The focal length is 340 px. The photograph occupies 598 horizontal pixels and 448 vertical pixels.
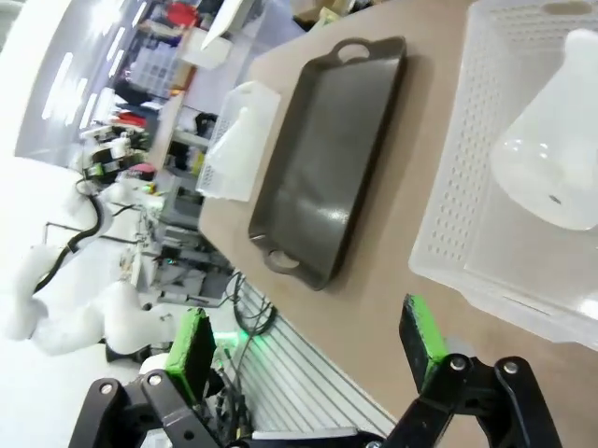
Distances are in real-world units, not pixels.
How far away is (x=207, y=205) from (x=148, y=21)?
4.41 meters

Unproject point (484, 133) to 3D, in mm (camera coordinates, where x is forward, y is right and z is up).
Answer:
(294, 183, 98)

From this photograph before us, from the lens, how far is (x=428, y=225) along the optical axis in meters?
0.28

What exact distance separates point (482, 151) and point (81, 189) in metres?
0.84

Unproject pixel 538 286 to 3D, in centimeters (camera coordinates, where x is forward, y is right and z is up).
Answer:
(24.7, 21.1, -4.8)

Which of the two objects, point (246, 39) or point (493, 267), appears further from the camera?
point (246, 39)

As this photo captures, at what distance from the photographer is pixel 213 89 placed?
4979 millimetres

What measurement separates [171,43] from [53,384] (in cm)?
451.3

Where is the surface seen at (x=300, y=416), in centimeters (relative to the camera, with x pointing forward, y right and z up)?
(69.1, 0.0, -41.8)

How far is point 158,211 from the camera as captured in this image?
2.42m

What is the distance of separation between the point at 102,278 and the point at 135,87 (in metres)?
2.93

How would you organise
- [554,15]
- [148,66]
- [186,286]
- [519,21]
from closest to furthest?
1. [554,15]
2. [519,21]
3. [186,286]
4. [148,66]

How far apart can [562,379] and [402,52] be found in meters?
0.44

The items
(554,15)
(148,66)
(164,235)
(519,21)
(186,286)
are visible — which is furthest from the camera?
(148,66)

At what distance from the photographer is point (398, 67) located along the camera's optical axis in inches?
16.25

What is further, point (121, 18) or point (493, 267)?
point (121, 18)

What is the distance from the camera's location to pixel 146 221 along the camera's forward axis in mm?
2663

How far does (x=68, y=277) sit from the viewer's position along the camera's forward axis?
2.48 metres

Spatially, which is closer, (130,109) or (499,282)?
(499,282)

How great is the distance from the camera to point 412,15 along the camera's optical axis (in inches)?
17.71

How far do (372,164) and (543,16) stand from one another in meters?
0.29

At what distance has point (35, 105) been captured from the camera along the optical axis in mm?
3052

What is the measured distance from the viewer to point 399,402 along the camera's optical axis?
343mm
